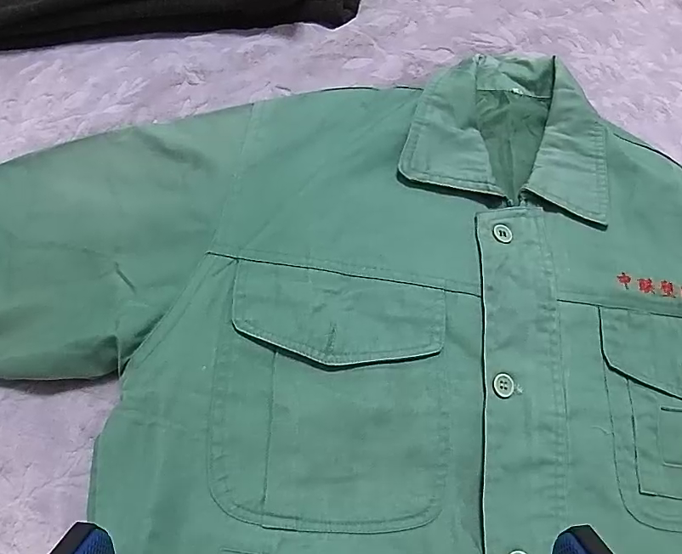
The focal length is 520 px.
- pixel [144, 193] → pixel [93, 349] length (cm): 13.0
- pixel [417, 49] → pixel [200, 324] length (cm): 33.6
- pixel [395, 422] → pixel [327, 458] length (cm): 4.6
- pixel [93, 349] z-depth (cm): 30.1
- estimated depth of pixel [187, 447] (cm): 27.7
